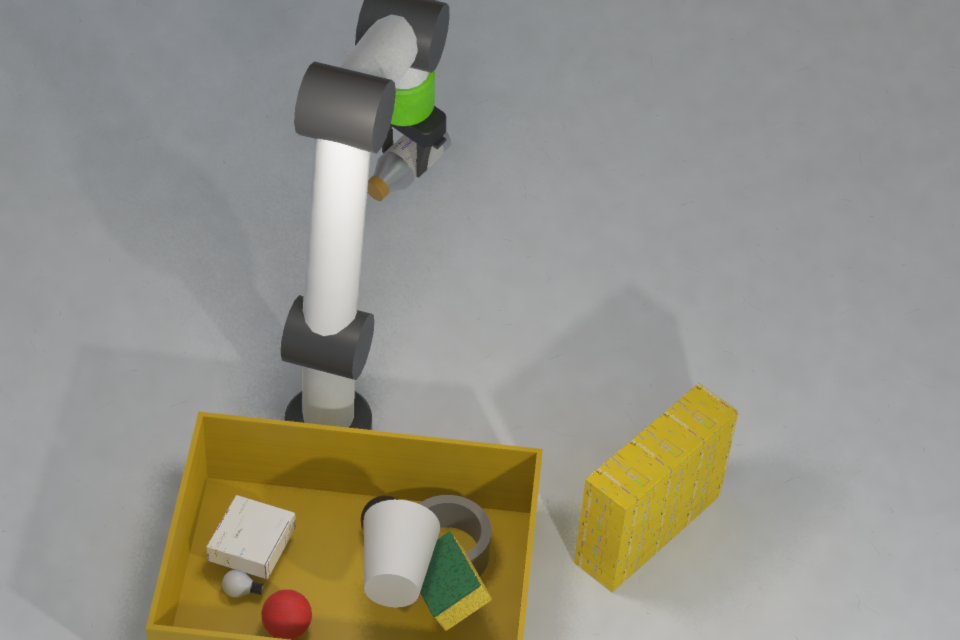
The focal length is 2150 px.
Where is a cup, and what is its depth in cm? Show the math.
Pixel: (397, 550)
Edges: (402, 500), (402, 606)
Size in pixels = 606 - 500 = 106 px
Real size ≈ 11.6 cm
Depth = focal length × real size / size in pixels = 2150 × 11.6 / 106 = 235.3 cm
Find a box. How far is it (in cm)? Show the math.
Pixel: (654, 487)
Edges: (574, 558), (738, 411)
Size in pixels = √((738 - 574)² + (558 - 411)²) = 220 px
Real size ≈ 25.5 cm
Depth = focal length × real size / size in pixels = 2150 × 25.5 / 220 = 249.2 cm
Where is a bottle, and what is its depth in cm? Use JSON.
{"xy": [399, 167], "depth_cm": 263.1}
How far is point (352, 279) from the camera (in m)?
2.415
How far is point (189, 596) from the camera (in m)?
2.454
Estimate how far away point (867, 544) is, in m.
2.552
